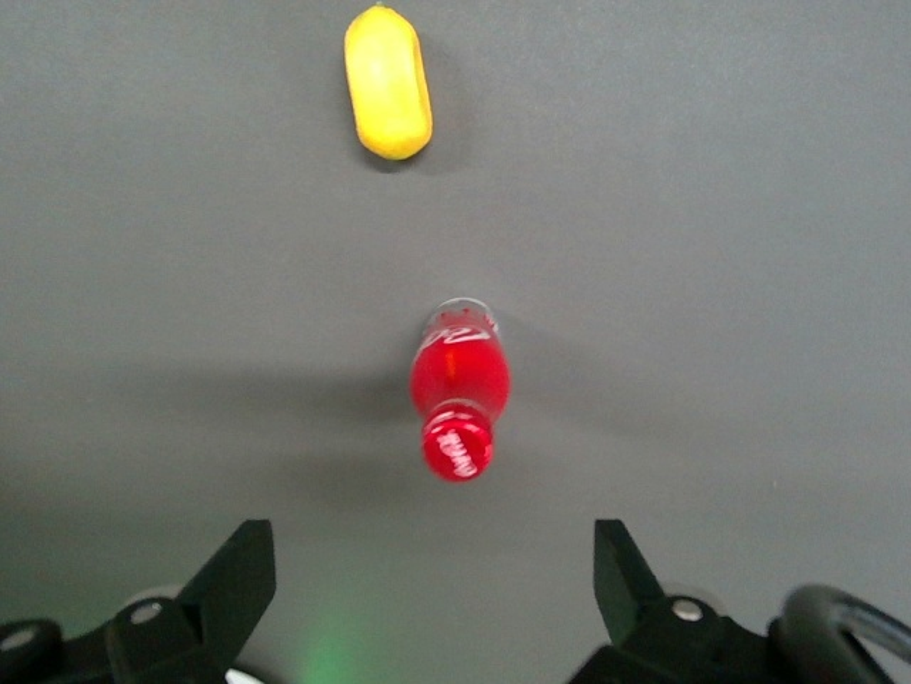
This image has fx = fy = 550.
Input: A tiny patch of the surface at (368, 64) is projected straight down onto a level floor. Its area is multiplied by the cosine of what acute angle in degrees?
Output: about 8 degrees
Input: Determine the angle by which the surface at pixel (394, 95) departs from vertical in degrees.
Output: about 77 degrees
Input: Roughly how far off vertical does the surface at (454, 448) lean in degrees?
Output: about 81 degrees
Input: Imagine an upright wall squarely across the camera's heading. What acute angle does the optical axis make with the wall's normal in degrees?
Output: about 75 degrees
